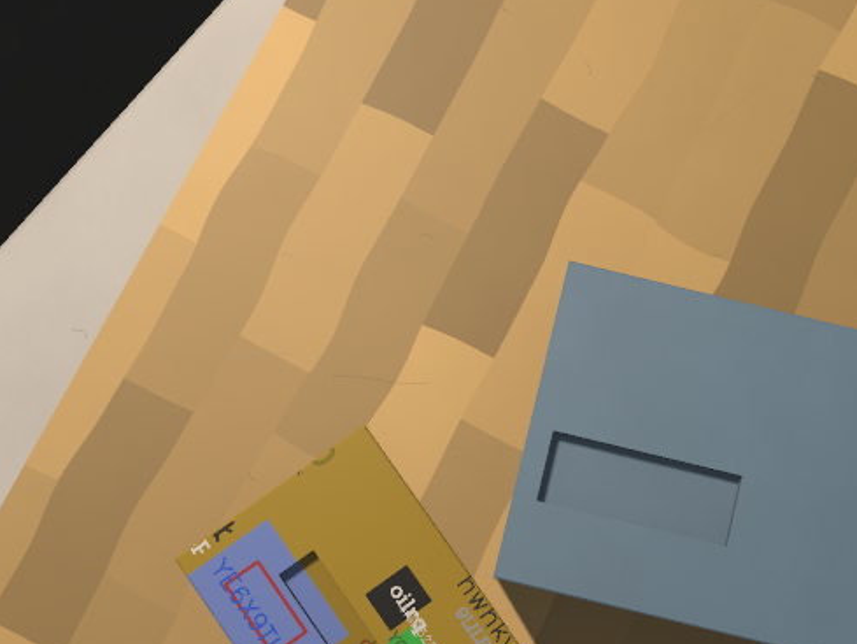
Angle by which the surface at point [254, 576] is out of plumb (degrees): 90
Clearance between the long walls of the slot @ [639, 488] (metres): 0.020
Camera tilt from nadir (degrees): 9
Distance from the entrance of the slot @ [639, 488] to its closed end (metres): 0.005
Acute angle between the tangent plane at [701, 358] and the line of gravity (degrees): 90
